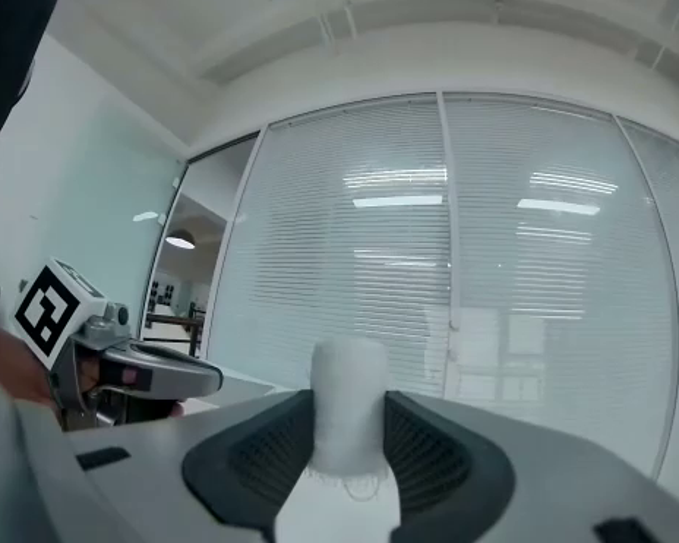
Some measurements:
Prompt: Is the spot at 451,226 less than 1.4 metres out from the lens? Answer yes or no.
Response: yes

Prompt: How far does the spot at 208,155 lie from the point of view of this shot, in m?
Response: roughly 1.653 metres

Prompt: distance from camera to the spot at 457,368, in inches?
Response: roughly 24.0 inches

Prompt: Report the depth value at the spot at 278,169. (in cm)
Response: roughly 118.9 centimetres

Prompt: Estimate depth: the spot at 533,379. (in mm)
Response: roughly 512 millimetres

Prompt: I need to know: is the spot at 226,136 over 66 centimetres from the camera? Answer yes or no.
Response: yes

